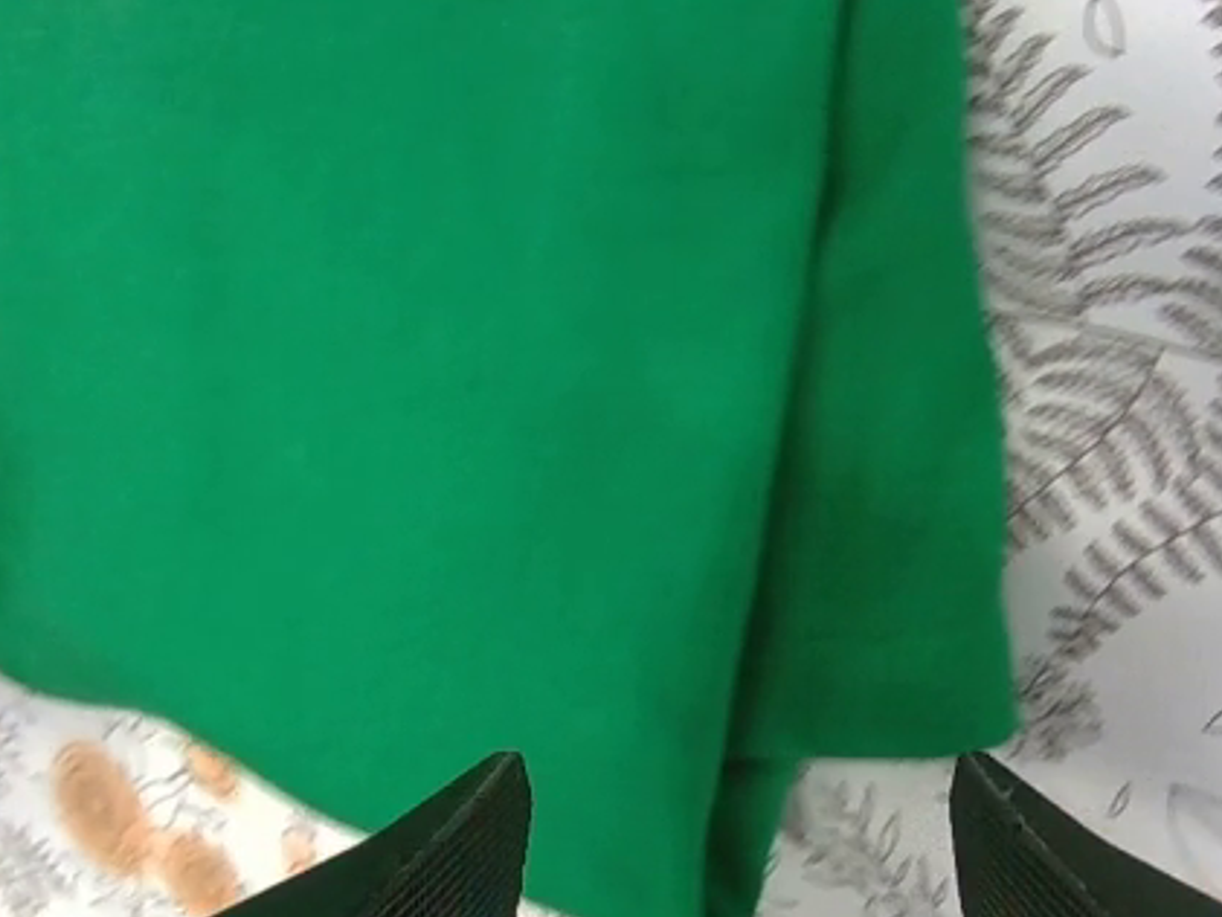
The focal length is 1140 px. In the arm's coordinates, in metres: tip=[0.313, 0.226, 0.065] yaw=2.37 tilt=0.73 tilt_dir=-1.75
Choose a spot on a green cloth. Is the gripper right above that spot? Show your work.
Green cloth: at (433, 349)
Where the gripper would land: (854, 686)
Gap right in the picture ≈ -0.068 m
Gap up in the picture ≈ 0.053 m
Picture right, in the arm's axes = (cos(yaw), sin(yaw)) = (cos(2.37), sin(2.37)) = (-0.717, 0.697)
Picture up, in the arm's axes = (-sin(yaw), cos(yaw)) = (-0.697, -0.717)
Move = gap right × picture right + gap up × picture up = -0.068 × (-0.717, 0.697) + 0.053 × (-0.697, -0.717) = (0.012, -0.085) m
Target = tip + move = (0.313, 0.226) + (0.012, -0.085) = (0.325, 0.141) m
Length of the move = √(0.012² + (-0.085)²) = 0.086 m
Lined up (within 0.02 m)? 0.086 ≥ 0.02, so no
